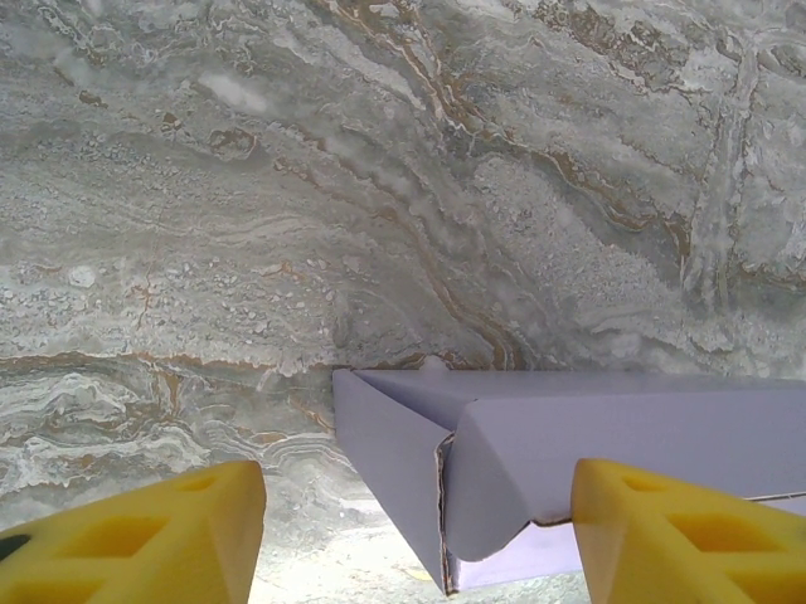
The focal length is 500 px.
claw tip to the box at pixel (466, 456) distance (mm) = 35
